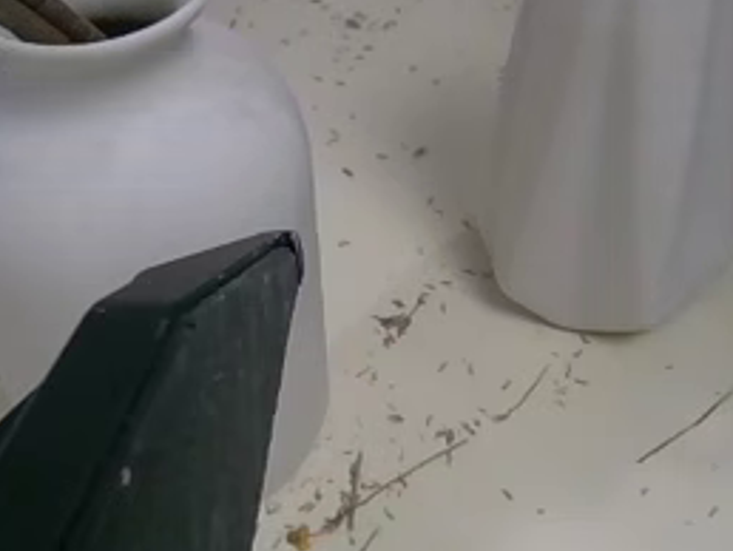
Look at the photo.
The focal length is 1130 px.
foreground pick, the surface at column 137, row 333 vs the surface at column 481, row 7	the surface at column 137, row 333
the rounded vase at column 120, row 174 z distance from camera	21.6 centimetres
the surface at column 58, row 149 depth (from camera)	21.7 centimetres
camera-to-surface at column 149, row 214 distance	21.9 centimetres
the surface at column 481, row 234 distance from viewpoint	35.4 centimetres
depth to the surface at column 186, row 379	8.0 centimetres
